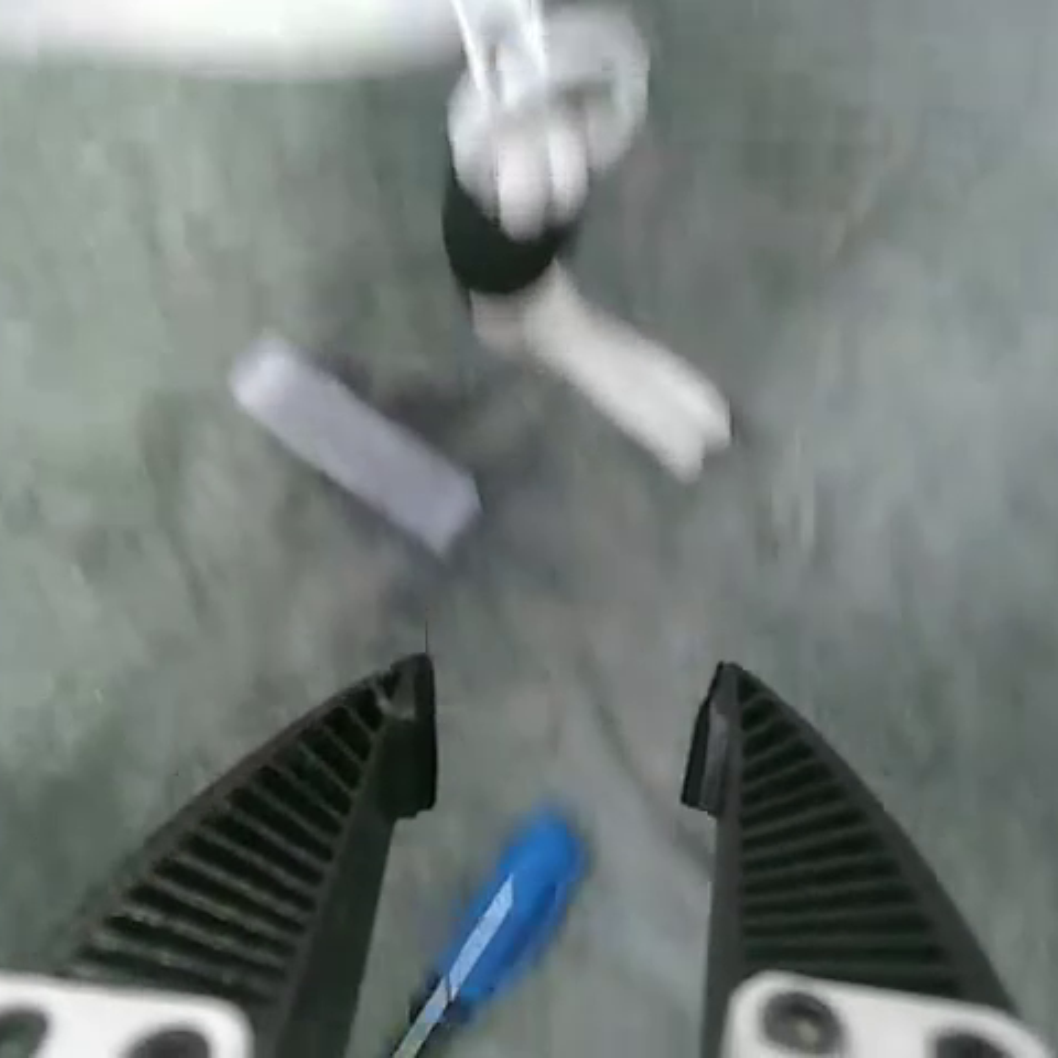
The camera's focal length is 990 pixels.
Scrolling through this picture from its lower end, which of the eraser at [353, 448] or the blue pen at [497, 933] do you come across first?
the blue pen
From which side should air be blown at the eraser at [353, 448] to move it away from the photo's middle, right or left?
right
